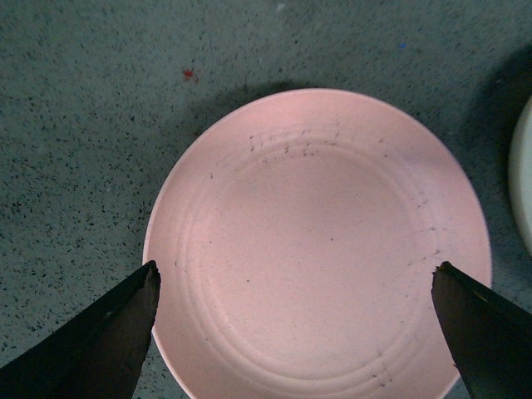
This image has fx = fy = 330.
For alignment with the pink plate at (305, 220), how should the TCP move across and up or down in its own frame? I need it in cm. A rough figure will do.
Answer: 2 cm to the right, 6 cm down
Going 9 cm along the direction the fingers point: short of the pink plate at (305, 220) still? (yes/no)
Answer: yes
